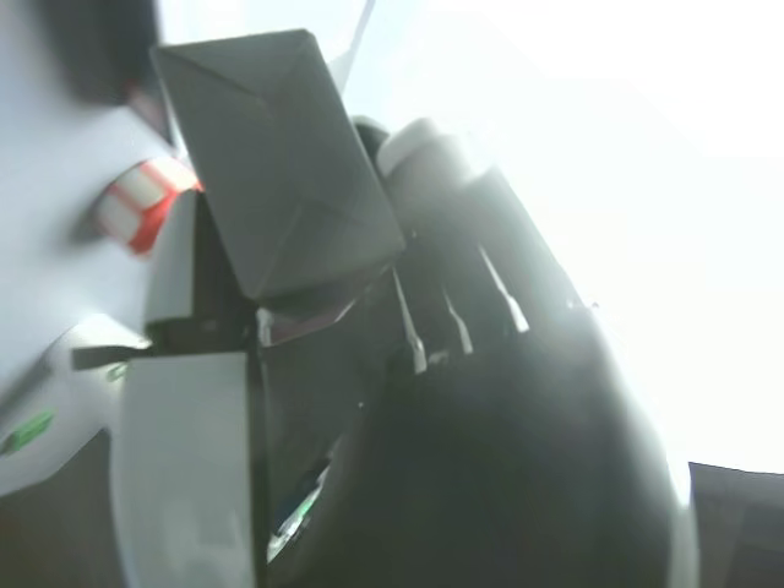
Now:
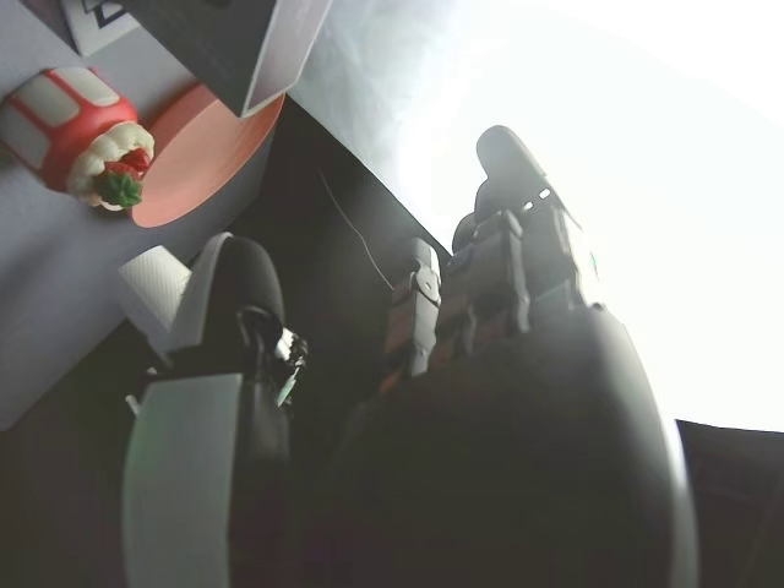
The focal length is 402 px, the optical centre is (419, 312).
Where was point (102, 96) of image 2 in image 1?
[183, 181]
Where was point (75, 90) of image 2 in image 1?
[162, 177]
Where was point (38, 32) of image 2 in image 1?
[139, 135]
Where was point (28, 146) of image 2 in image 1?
[122, 223]
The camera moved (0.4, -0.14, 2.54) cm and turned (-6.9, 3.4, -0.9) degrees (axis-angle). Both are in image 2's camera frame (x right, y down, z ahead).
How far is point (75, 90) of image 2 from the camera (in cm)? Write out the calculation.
Same point in image 1: (162, 177)
Lens distortion: too large to triangulate
Depth by eye ≈ 19.2 cm
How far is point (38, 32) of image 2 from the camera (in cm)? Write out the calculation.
Same point in image 1: (139, 135)
Lens distortion: too large to triangulate
Depth by eye ≈ 16.8 cm
